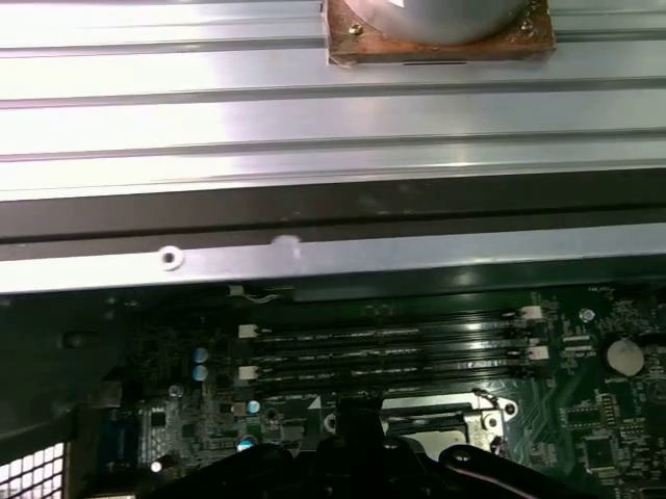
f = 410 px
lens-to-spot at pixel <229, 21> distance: 29.0 cm
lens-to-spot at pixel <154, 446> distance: 21.2 cm
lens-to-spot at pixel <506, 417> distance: 22.0 cm
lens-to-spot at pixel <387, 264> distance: 8.3 cm
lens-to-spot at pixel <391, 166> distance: 27.1 cm
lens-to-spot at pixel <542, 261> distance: 8.5 cm
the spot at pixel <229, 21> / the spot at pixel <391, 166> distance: 15.7 cm
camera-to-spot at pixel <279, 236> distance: 8.3 cm
